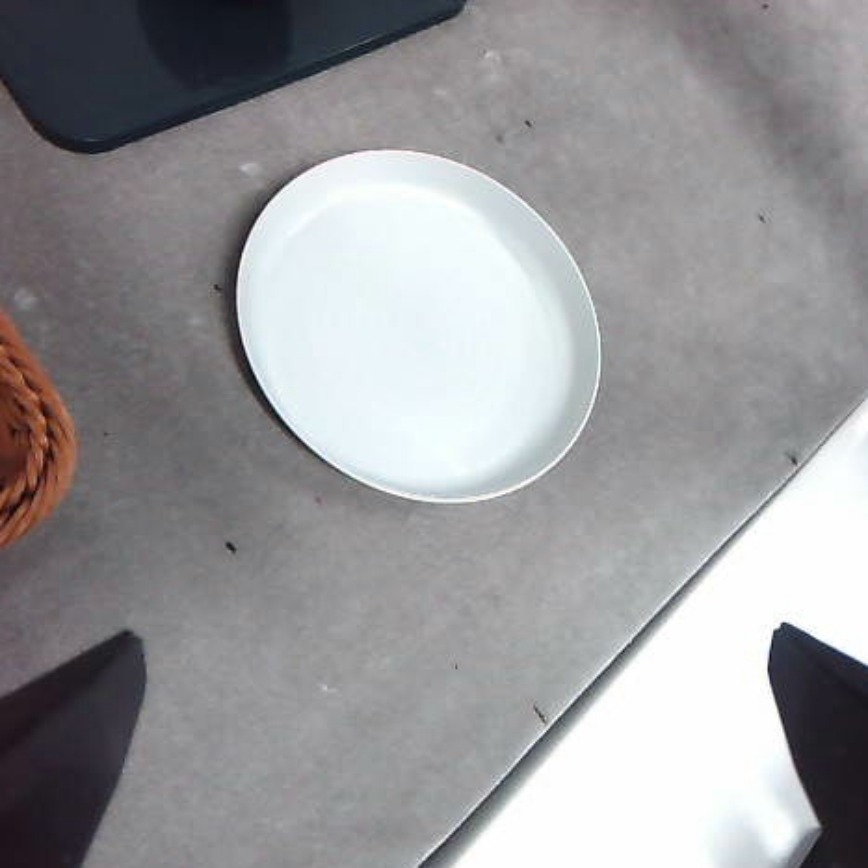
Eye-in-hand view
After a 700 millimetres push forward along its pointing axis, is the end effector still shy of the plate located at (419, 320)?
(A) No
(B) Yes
A
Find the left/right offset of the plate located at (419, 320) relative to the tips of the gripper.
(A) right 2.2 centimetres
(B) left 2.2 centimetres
B
